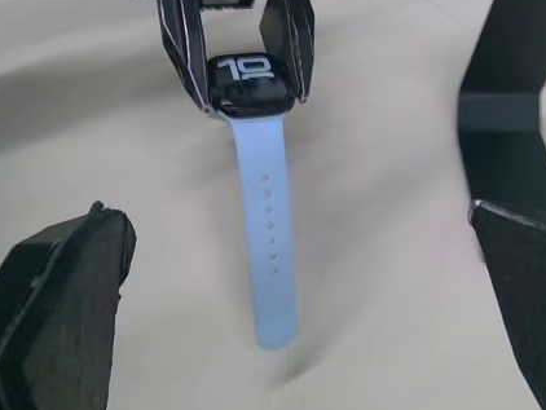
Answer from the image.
[INFO] sensor-to-spot at (110, 300) distance: 9 cm
[INFO] sensor-to-spot at (399, 170) distance: 31 cm
[INFO] sensor-to-spot at (303, 371) distance: 24 cm
[INFO] sensor-to-spot at (14, 74) distance: 36 cm
[INFO] sensor-to-spot at (503, 126) distance: 32 cm
[INFO] sensor-to-spot at (520, 86) distance: 31 cm
